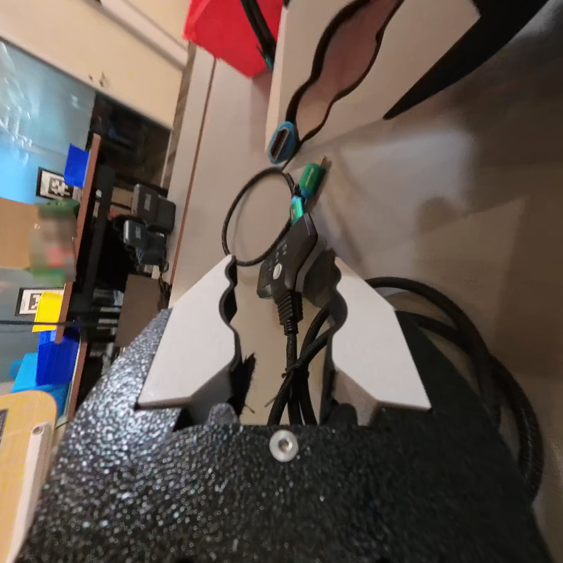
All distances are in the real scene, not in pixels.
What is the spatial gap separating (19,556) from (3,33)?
14.901 ft

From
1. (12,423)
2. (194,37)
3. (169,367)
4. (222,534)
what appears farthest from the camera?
(12,423)

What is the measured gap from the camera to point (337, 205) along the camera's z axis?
21.4cm

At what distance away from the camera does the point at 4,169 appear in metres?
2.594

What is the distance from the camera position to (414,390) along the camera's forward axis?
6.4 centimetres

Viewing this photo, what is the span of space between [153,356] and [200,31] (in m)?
0.410

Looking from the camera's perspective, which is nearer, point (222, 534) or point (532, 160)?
point (222, 534)

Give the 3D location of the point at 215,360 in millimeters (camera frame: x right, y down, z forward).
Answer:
(-20, 24, 72)

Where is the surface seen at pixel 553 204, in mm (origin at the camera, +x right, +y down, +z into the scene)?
(133, -38, 116)

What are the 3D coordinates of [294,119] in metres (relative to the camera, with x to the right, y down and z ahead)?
(0.008, -0.094, 0.137)

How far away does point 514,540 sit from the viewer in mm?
41

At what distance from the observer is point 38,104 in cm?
270.8

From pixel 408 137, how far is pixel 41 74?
441.6 centimetres

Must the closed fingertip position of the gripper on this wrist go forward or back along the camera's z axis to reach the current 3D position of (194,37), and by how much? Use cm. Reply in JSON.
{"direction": "forward", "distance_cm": 15.6}

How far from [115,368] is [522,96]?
0.231 metres

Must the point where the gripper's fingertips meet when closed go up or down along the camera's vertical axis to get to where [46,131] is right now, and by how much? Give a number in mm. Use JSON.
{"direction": "up", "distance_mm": 1742}

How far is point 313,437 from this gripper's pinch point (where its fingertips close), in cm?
11.2

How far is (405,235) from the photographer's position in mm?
166

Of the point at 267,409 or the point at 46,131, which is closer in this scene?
the point at 267,409

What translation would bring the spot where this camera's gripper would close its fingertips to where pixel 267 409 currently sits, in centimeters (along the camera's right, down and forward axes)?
(-1.4, 14.5, 8.8)

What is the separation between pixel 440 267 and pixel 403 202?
55 mm

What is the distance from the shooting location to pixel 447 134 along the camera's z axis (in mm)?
156

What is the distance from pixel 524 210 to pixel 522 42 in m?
0.100

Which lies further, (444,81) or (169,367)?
(444,81)

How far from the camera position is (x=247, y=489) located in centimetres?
4.4

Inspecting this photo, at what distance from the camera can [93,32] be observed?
9.636 ft

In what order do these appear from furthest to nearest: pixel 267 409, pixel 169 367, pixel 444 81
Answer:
1. pixel 267 409
2. pixel 444 81
3. pixel 169 367
